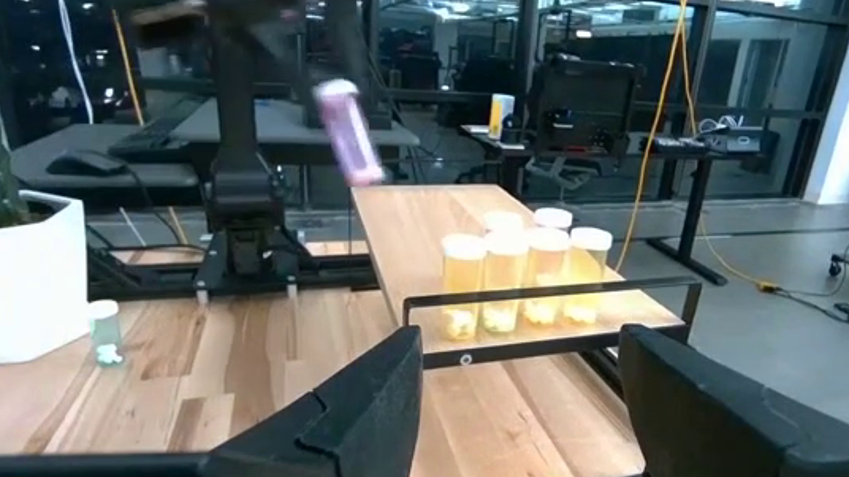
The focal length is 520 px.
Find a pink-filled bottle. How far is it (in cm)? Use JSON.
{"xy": [335, 92], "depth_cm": 33.0}
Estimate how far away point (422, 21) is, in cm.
335.8
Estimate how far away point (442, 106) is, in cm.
351.9
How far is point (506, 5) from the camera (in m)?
3.42
